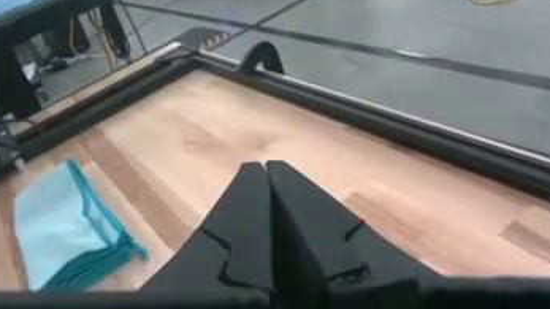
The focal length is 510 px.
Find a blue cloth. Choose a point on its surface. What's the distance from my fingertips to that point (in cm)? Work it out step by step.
Where the fingertips would meet: at (257, 180), depth: about 10.9 cm
Blue cloth: at (76, 243), depth: about 49.3 cm
Forward = object depth - fingertip depth = 49.3 - 10.9 = 38.4 cm
Right of the fingertips: about -13.7 cm
Down from the fingertips: about 12.7 cm
Total distance = sqrt(forward^2 + right^2 + down^2) = sqrt(38.4^2 + (-13.7)^2 + 12.7^2) = 42.7 cm
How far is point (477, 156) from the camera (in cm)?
41.9
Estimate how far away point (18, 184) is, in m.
0.69
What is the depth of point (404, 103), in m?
2.20
